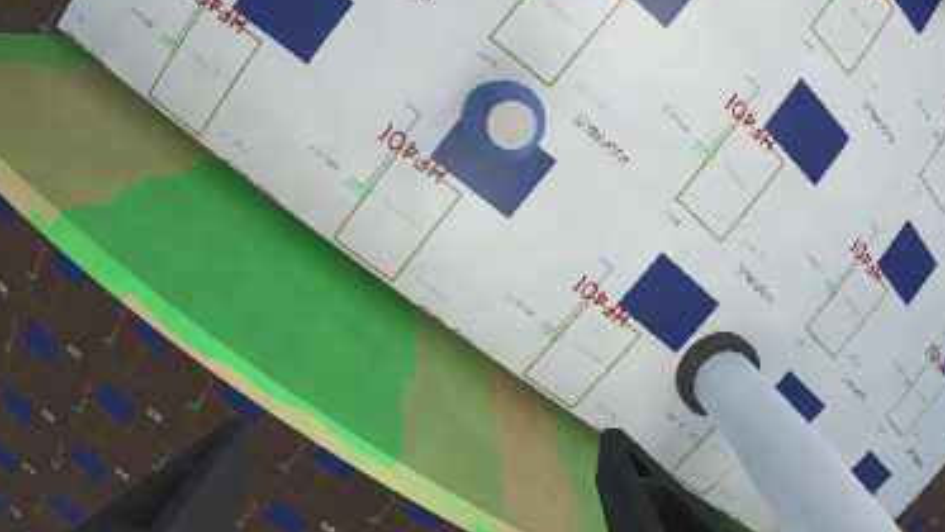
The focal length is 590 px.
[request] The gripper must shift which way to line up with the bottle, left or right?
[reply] right
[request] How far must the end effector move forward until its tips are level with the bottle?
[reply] about 25.3 cm
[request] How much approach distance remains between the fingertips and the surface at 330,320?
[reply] about 29.0 cm
